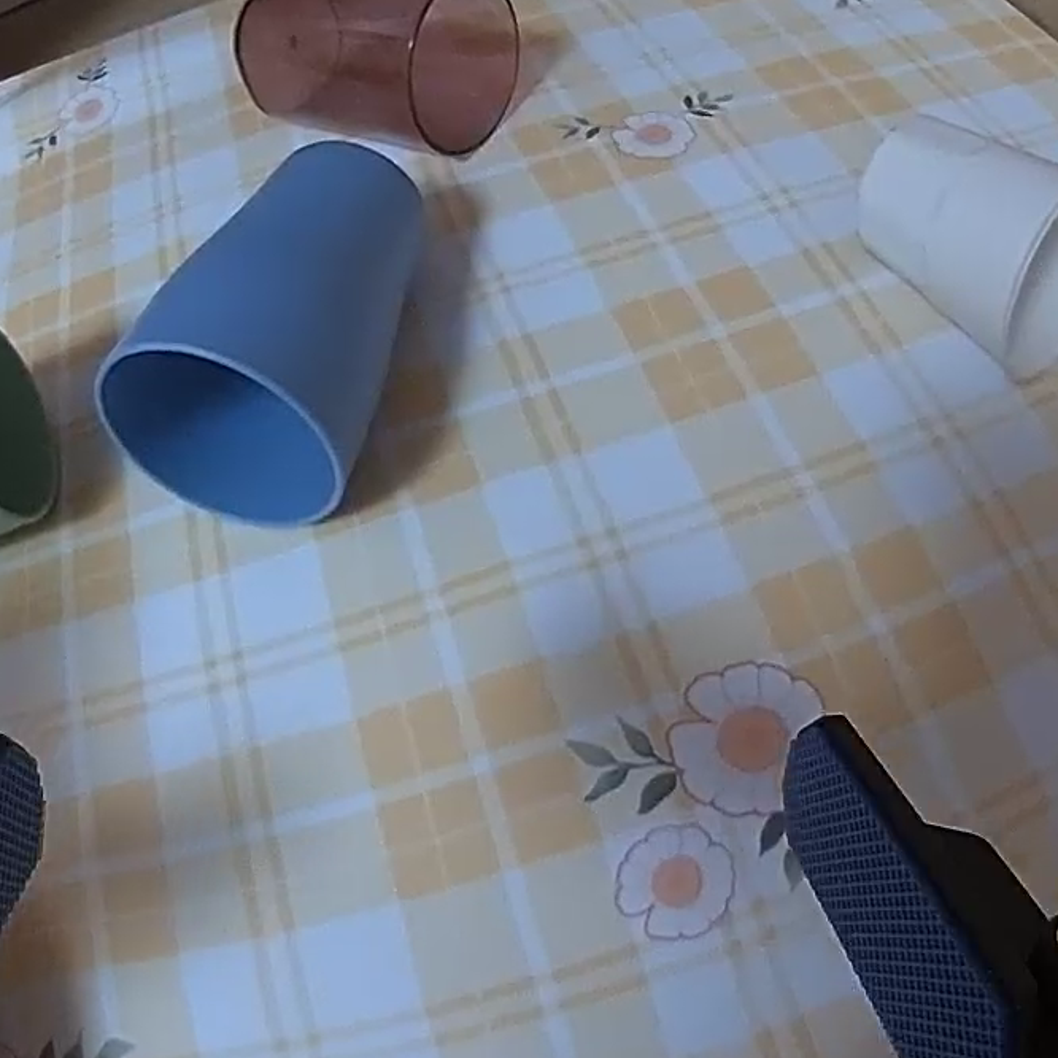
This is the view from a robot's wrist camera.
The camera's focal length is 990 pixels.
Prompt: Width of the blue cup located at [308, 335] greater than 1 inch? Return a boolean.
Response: True

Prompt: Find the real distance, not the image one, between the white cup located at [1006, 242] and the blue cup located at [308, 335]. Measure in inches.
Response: About 7.3 inches.

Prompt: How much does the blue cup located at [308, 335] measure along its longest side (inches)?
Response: About 4.6 inches.

